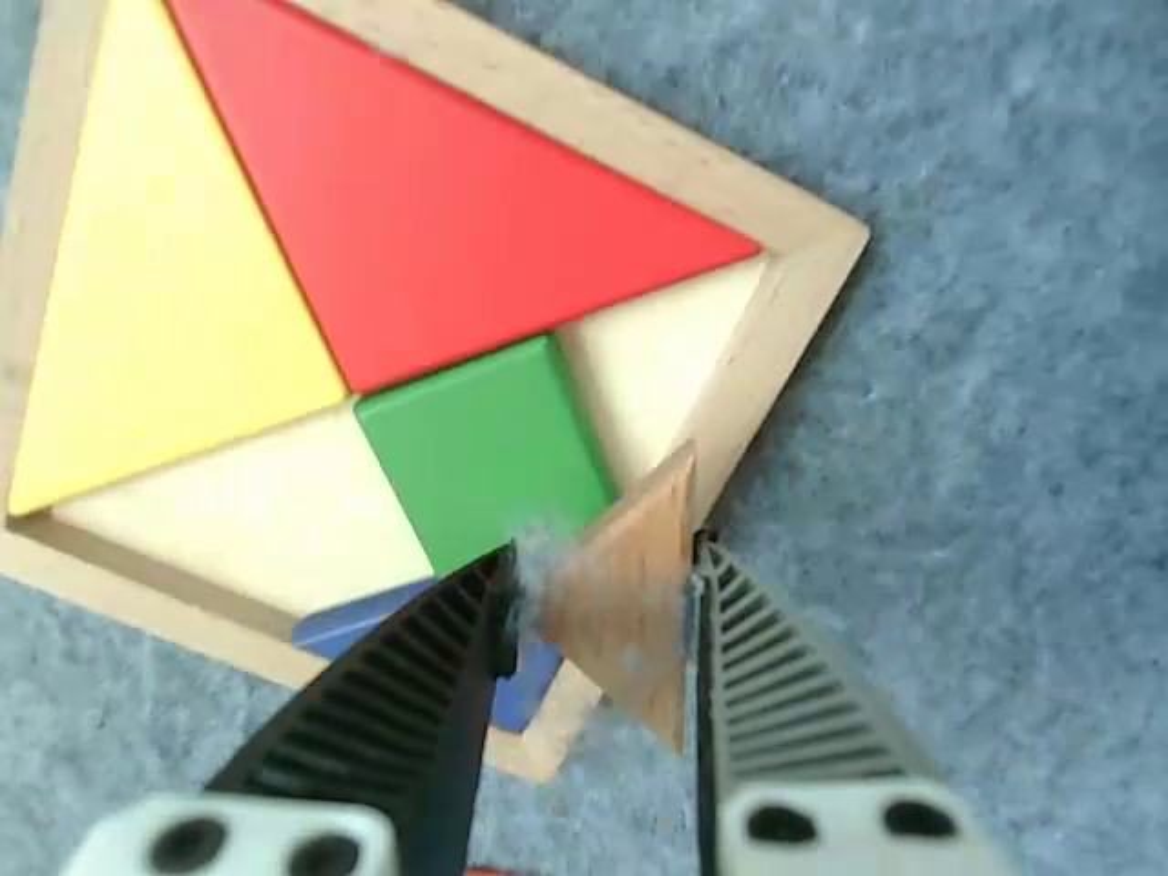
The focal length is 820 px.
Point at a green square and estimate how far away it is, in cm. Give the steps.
Position in the image: (484, 449)
Opposite edges: (394, 491), (588, 422)
Apparent size = sqrt((588 - 394)^2 + (491 - 422)^2) = 206 px
Actual size: about 3.6 cm
Distance from the camera = focal length * actual size / apparent size = 820 * 3.6 / 206 = 14.3 cm
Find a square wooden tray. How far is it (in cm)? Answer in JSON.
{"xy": [803, 254], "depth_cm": 12.4}
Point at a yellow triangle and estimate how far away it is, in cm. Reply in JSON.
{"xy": [165, 294], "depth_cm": 13.2}
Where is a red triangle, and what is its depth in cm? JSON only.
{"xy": [438, 199], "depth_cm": 12.3}
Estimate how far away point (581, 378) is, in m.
0.141
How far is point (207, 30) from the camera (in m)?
0.116
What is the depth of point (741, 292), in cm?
13.1
